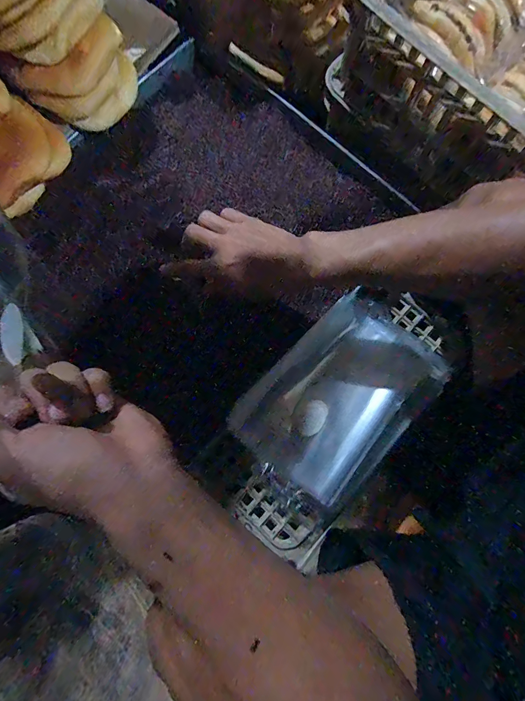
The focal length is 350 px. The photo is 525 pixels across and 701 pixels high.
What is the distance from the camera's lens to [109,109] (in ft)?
1.52

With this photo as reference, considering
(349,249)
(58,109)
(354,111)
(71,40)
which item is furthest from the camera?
(354,111)

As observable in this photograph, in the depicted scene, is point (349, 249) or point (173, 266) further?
point (173, 266)

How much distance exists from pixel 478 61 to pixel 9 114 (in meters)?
0.60

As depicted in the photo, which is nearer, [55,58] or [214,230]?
[214,230]

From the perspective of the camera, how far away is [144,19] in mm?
495

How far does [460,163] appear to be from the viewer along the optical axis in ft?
1.46

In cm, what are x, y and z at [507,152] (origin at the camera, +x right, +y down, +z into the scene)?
(27.2, -22.1, 39.3)

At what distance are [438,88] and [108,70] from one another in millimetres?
411

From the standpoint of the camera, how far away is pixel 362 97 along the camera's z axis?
0.50 meters

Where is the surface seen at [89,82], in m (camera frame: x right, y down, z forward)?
(-0.223, -0.345, 0.436)

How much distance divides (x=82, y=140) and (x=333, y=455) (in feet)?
1.76

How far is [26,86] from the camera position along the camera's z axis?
1.381 feet

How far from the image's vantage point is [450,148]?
442 mm

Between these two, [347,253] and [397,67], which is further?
[397,67]

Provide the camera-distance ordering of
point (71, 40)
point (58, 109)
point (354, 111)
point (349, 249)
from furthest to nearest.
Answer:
point (354, 111), point (58, 109), point (71, 40), point (349, 249)

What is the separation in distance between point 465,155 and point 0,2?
0.55 metres

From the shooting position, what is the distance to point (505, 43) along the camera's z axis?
46.6 centimetres

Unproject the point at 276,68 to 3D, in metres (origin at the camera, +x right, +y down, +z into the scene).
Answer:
(0.026, -0.514, 0.628)

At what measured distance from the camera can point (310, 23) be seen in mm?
533

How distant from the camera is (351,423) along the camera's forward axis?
433mm

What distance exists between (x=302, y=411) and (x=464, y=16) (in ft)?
1.83

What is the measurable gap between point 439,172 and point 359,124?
0.490 feet
